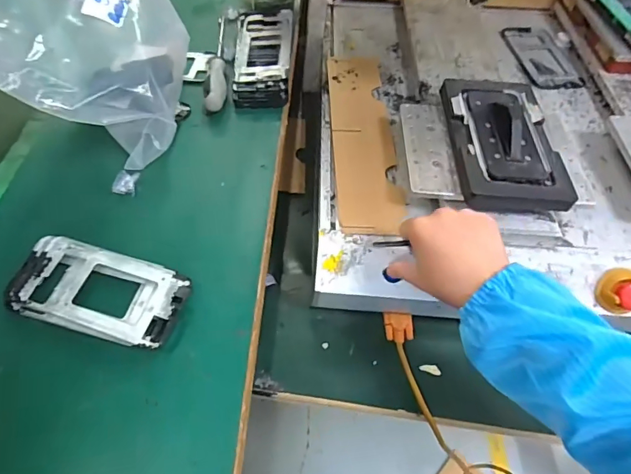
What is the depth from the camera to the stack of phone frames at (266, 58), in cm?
62.9
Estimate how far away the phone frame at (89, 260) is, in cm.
42.1
